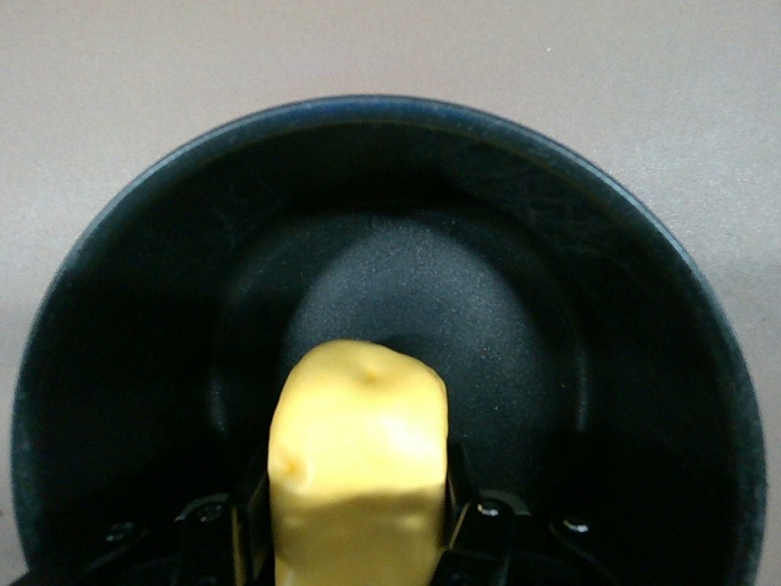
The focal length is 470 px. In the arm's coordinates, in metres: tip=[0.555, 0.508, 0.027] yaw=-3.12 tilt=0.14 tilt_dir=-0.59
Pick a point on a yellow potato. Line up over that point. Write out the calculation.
Yellow potato: pixel (356, 469)
Where the gripper would land: (362, 466)
Offset right in the image: about 0.006 m
Offset up in the image: about 0.015 m
Image right, in the arm's axes = (cos(yaw), sin(yaw)) = (cos(-3.12), sin(-3.12)) = (-1.000, -0.022)
Image up, in the arm's axes = (-sin(yaw), cos(yaw)) = (0.022, -1.000)
Move = offset right * image right + offset up * image up = 0.006 * (-1.000, -0.022) + 0.015 * (0.022, -1.000) = (-0.006, -0.015) m
New position = tip + move = (0.555, 0.508) + (-0.006, -0.015) = (0.549, 0.493) m
Length of the move = sqrt((-0.006)^2 + (-0.015)^2) = 0.016 m
Lined up before moving (within 0.02 m)? 0.016 < 0.02, so yes
